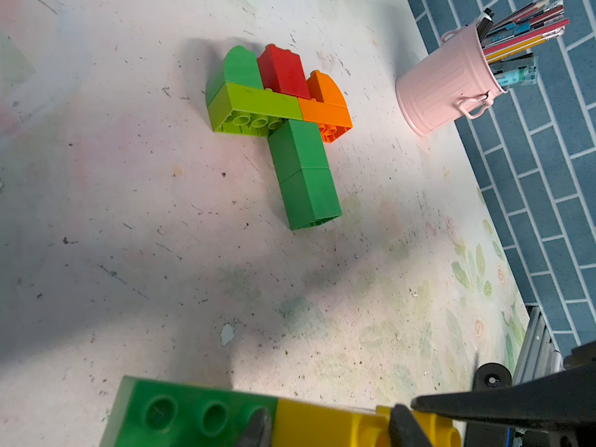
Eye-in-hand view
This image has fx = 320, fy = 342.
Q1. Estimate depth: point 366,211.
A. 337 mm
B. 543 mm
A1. A

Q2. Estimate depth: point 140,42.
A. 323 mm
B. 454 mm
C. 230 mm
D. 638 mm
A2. C

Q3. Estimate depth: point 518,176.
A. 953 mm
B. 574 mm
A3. B

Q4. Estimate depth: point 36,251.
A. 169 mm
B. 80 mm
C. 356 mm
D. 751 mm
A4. A

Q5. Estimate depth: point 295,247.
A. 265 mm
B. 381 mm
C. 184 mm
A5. A

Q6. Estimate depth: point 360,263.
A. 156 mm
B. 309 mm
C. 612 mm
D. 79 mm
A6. B

